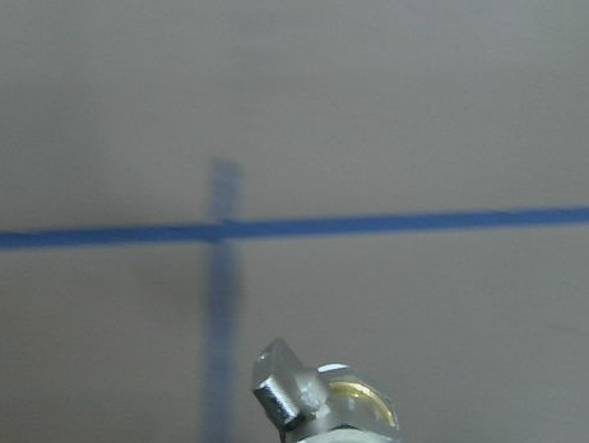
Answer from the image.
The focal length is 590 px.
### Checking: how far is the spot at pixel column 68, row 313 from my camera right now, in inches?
12.0 inches

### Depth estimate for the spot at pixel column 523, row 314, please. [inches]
12.6 inches

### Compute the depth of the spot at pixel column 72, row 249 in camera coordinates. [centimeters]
30.7 centimeters

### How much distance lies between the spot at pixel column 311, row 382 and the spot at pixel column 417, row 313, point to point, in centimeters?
13.1 centimeters

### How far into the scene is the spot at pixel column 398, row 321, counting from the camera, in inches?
12.5 inches

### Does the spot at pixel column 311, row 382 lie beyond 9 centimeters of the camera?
Yes

